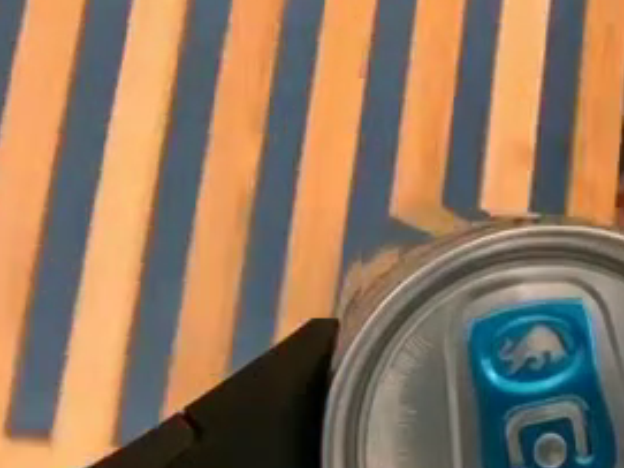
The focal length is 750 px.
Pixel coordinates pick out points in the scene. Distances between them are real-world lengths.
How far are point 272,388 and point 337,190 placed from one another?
0.14m

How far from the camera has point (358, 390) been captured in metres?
0.09

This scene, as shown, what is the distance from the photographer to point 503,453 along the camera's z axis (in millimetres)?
86

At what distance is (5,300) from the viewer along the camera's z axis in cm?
22.5

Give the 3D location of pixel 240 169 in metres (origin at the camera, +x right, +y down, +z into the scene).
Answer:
(-0.019, -0.019, 0.224)

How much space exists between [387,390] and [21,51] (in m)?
0.17

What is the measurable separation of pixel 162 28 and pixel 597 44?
135mm

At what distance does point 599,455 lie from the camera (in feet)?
0.28

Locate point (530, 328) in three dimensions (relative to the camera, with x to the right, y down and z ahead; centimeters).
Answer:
(2.6, 1.1, 8.6)

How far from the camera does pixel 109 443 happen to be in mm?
220

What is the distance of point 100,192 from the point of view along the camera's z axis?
225 mm

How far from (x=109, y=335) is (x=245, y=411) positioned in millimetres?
155

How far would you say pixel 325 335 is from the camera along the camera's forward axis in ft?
0.33

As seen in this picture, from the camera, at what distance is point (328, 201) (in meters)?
0.22

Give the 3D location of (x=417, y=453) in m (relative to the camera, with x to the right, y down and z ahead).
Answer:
(0.013, 0.026, 0.087)

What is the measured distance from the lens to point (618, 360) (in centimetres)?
8.6
